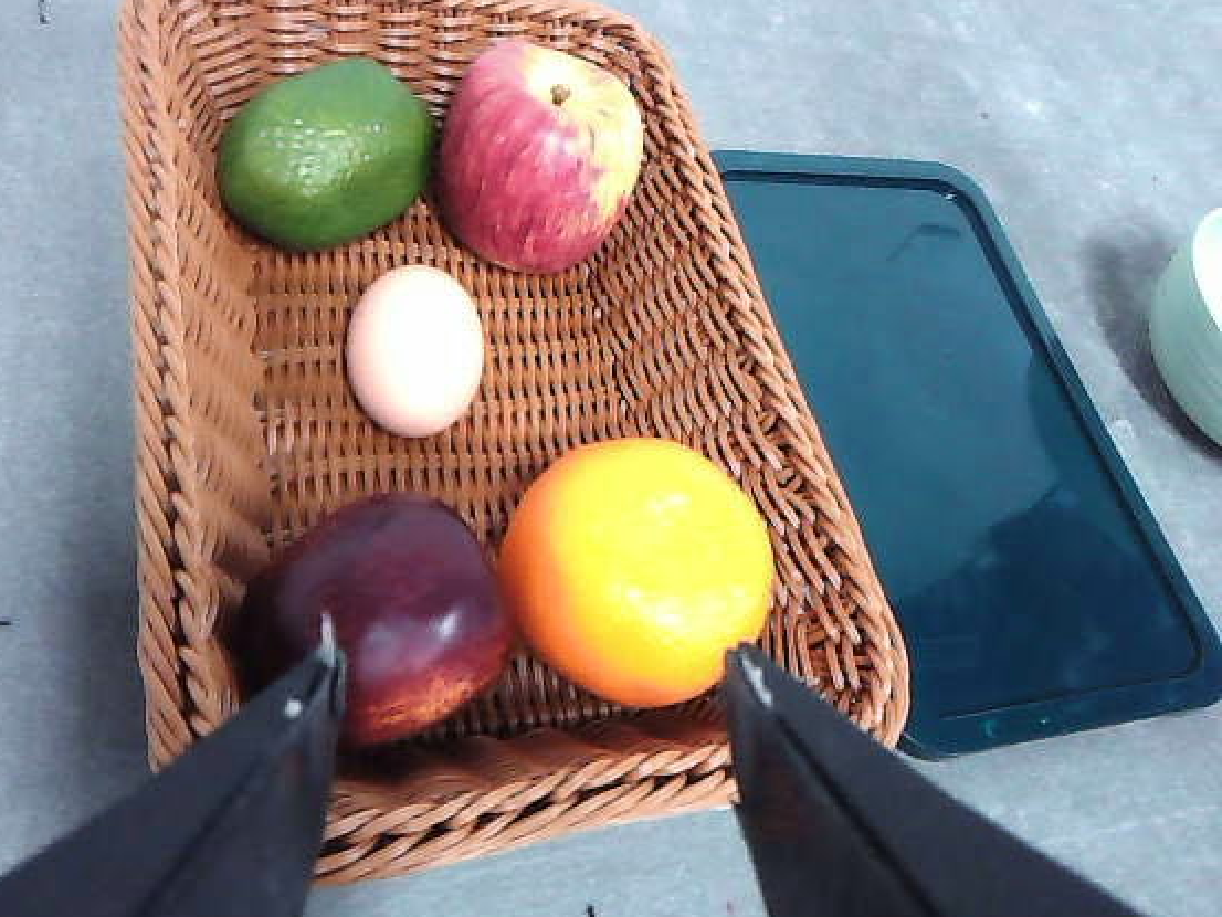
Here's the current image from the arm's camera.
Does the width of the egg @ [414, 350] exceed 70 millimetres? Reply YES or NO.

NO.

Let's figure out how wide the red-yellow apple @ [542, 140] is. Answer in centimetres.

~7 centimetres.

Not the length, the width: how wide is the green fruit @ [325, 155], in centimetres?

~5 centimetres.

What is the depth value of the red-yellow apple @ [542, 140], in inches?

~13 inches.

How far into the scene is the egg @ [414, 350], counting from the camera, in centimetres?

~31 centimetres.

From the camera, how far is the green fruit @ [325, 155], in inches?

~13 inches.

